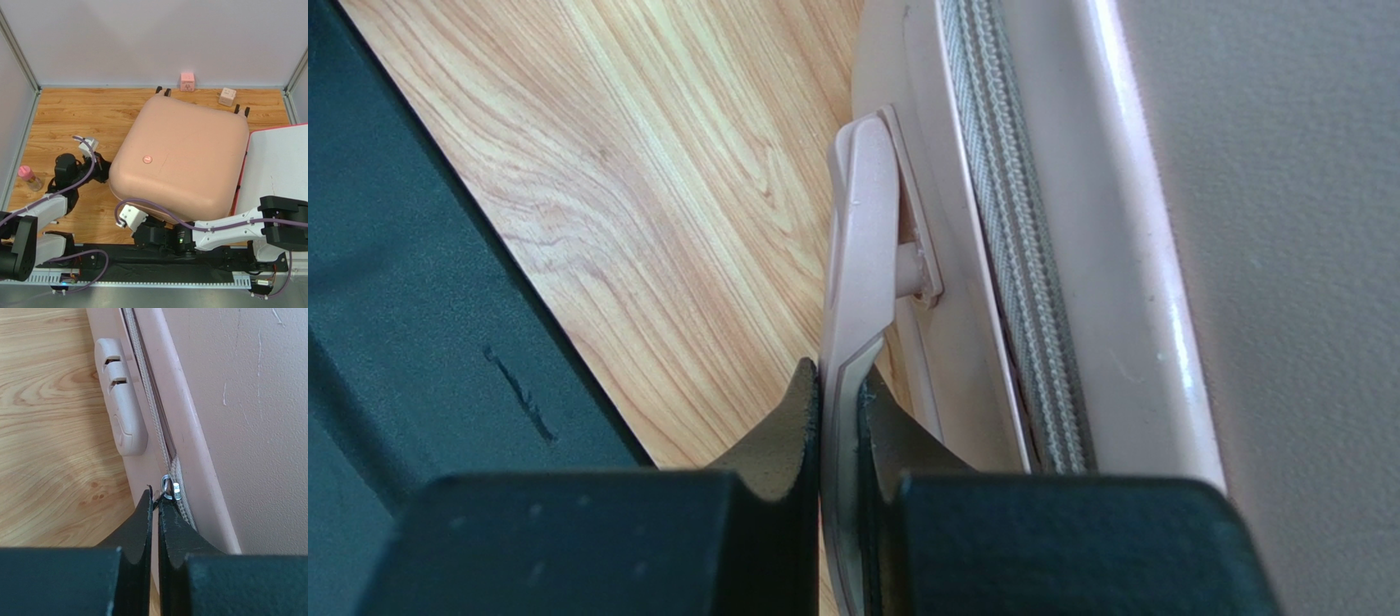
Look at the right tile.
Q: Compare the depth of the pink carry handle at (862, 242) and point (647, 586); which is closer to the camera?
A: point (647, 586)
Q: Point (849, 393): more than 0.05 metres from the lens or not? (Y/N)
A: Y
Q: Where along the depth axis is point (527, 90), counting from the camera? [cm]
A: ~17.5 centimetres
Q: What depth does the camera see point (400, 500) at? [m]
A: ~0.159 metres
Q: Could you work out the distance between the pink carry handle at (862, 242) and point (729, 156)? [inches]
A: ~3.8 inches
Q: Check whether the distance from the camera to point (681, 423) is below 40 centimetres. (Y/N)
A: Y
